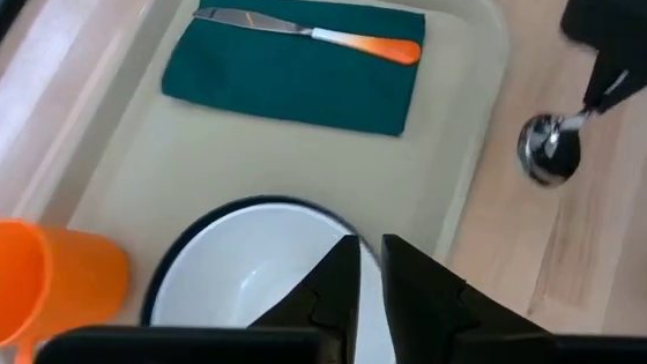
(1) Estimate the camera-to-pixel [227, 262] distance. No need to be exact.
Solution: Roughly 26 centimeters.
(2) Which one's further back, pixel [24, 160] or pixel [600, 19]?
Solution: The more distant is pixel [24, 160].
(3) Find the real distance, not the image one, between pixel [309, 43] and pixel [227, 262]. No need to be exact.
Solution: approx 22 centimeters
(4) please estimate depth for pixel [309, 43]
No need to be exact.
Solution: Roughly 36 centimeters.
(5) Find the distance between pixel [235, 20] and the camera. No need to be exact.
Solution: It's about 38 centimeters away.
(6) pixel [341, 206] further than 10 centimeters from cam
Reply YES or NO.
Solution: YES
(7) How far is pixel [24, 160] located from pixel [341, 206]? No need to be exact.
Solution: It comes to 35 centimeters.
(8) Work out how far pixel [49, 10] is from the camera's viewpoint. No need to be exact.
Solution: Pixel [49, 10] sits about 45 centimeters away.
